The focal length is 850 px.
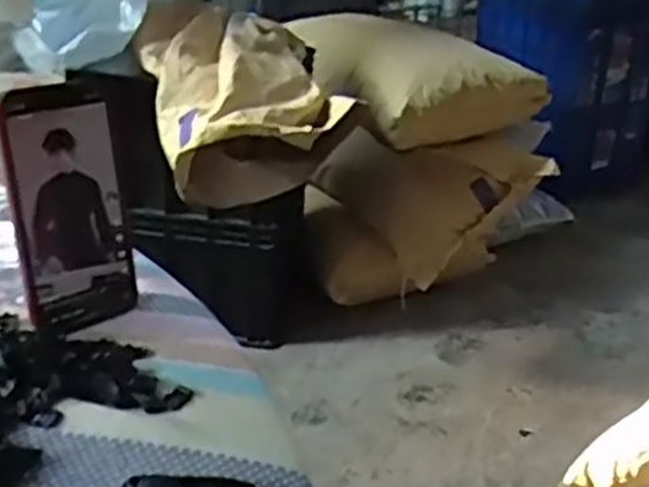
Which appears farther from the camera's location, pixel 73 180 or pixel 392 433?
pixel 392 433

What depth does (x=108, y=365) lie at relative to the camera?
0.530 meters

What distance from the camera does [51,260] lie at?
22.14 inches

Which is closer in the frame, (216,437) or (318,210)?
(216,437)

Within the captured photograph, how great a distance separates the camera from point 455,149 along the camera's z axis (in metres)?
2.197

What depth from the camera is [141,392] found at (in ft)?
1.677

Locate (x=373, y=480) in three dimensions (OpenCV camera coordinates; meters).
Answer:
(0.093, 0.452, 1.610)

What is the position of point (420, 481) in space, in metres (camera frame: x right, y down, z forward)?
(0.196, 0.483, 1.707)

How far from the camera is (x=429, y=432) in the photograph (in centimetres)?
180.5

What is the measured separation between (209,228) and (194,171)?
0.305 m

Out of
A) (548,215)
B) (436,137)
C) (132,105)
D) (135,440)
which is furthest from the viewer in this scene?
(548,215)

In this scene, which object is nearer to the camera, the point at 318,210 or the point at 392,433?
the point at 392,433

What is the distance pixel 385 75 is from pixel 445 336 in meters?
0.677

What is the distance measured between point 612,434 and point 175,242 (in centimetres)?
116.6

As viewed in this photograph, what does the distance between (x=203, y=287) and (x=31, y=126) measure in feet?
5.217

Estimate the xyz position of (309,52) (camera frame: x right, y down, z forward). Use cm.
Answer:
(-3.9, -49.7, 222.0)

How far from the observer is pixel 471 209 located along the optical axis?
2.187 metres

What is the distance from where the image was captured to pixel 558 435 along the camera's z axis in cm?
177.6

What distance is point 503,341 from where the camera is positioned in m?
2.126

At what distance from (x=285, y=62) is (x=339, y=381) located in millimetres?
739

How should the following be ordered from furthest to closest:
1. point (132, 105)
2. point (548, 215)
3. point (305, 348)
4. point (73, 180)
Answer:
1. point (548, 215)
2. point (305, 348)
3. point (132, 105)
4. point (73, 180)

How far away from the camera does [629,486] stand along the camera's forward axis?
1121mm

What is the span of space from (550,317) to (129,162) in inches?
45.34
